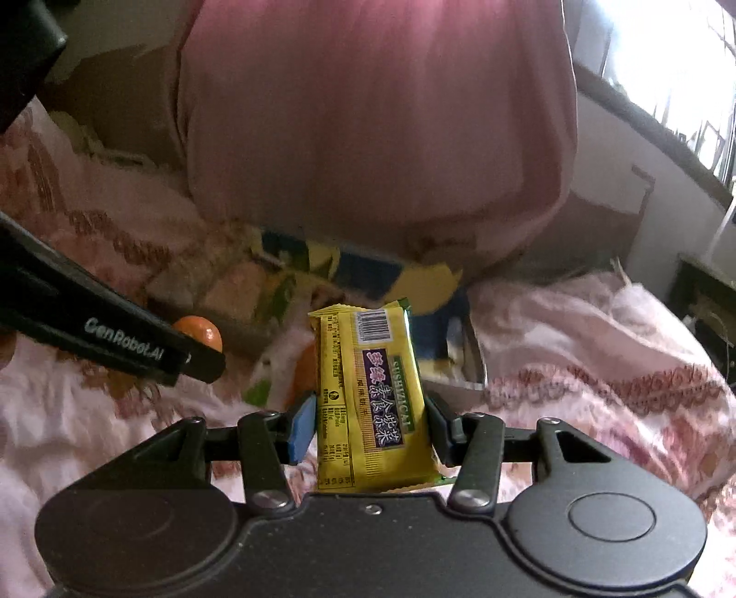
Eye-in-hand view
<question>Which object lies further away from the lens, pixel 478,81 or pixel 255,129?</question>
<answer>pixel 255,129</answer>
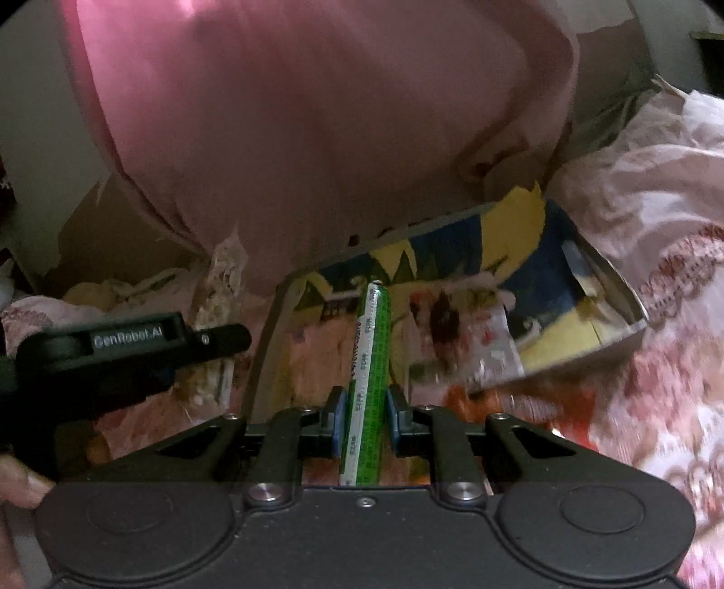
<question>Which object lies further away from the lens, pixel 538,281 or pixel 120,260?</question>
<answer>pixel 120,260</answer>
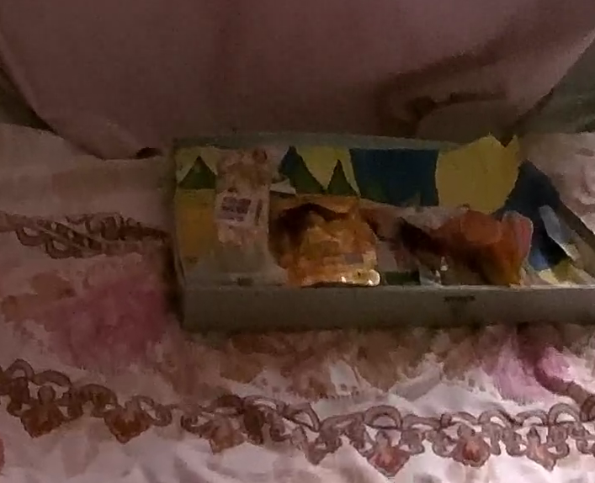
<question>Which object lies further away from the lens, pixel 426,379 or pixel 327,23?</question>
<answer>pixel 327,23</answer>
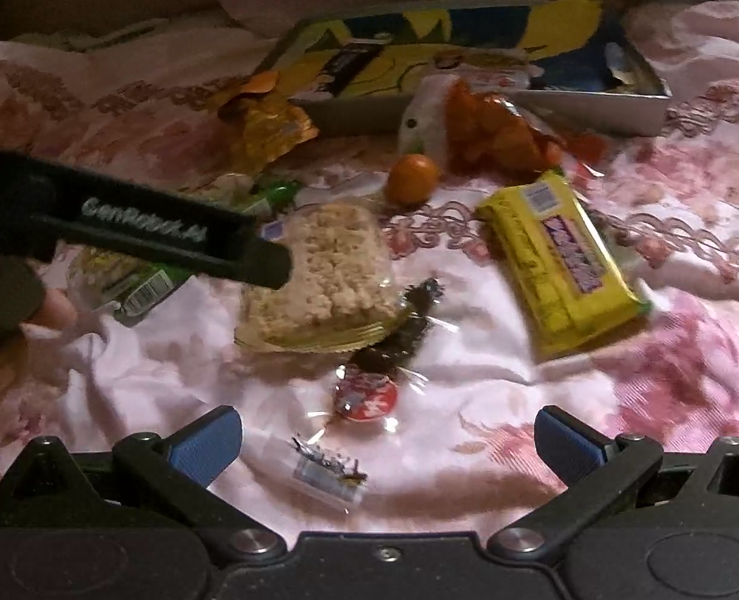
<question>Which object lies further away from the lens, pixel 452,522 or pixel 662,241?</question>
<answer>pixel 662,241</answer>
